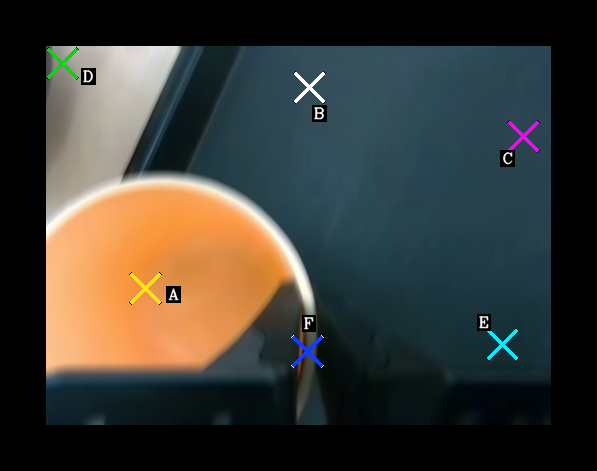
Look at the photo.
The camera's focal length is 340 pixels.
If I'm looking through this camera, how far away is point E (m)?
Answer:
around 0.214 m
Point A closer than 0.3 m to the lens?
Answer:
yep
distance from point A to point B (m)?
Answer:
around 0.153 m
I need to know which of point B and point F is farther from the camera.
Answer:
point B
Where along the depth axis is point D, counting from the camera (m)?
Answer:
around 0.192 m
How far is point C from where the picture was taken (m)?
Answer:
around 0.229 m
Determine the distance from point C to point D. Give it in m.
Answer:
around 0.289 m
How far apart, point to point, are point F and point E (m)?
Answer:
around 0.176 m
